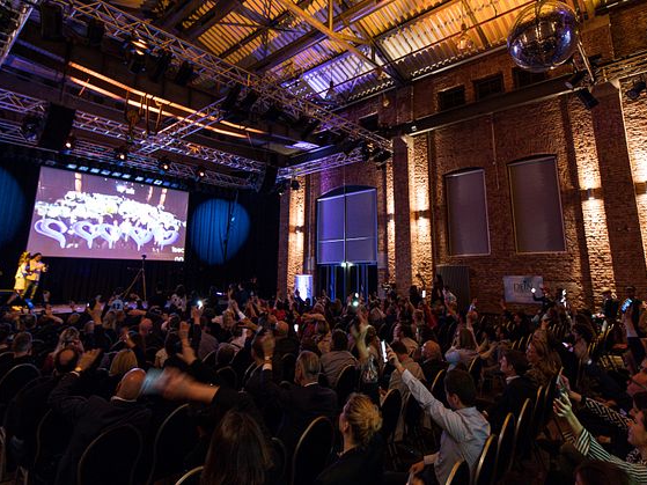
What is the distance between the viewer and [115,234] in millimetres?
13169

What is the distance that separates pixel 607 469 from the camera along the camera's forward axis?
1354 millimetres

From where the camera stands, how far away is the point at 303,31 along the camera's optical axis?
10.3 meters

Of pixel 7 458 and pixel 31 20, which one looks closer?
pixel 7 458

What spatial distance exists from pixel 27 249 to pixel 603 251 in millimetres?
16898

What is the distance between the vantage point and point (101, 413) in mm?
2393

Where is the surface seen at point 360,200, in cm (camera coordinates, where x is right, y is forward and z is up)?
(154, 1380, 166)

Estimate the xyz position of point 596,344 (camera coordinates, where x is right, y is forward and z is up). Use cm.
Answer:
(428, 507, -159)

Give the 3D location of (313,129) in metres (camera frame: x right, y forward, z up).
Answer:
(-0.25, 10.36, 3.34)

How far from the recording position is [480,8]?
886 centimetres

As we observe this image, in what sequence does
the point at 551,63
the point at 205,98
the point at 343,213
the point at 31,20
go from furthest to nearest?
the point at 343,213
the point at 205,98
the point at 31,20
the point at 551,63

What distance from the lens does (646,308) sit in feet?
24.0

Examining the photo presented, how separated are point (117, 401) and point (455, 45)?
481 inches

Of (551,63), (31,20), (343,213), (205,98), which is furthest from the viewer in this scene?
(343,213)

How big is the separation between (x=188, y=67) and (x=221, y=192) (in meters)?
9.67

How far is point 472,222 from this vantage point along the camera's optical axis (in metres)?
10.8

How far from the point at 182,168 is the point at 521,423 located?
13.4 meters

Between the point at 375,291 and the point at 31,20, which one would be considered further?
the point at 375,291

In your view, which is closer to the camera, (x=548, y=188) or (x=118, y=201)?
(x=548, y=188)

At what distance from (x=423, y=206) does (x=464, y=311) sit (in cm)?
374

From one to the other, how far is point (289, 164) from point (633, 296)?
11.8 meters

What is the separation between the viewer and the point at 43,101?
886 centimetres

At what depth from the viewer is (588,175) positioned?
869 cm
